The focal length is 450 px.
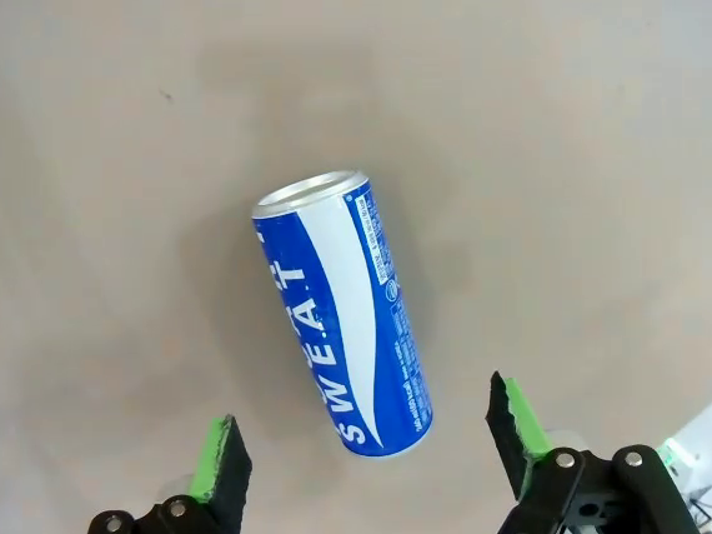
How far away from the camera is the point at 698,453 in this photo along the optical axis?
44.0cm

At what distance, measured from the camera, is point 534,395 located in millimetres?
280

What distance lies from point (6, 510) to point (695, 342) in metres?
0.569

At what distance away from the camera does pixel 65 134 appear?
17.9 centimetres

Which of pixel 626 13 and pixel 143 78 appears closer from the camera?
pixel 143 78

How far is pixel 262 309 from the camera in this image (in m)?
0.224

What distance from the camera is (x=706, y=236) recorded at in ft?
0.926

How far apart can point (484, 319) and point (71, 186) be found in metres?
0.232

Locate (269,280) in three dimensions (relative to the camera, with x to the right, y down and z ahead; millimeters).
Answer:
(-43, 7, 221)

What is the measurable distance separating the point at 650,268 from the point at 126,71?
340 mm

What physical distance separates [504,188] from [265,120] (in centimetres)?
12.8

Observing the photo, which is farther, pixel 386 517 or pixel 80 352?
pixel 386 517

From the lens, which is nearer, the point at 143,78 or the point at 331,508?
the point at 143,78

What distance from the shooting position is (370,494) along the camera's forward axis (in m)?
0.275

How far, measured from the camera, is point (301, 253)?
0.554ft

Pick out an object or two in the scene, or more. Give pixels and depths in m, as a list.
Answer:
- desk (567,128): 0.232 m
- blue drink can (342,313): 0.178 m

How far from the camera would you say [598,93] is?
230 mm

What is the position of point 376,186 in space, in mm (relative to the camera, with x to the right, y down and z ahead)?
(10, -39, 219)
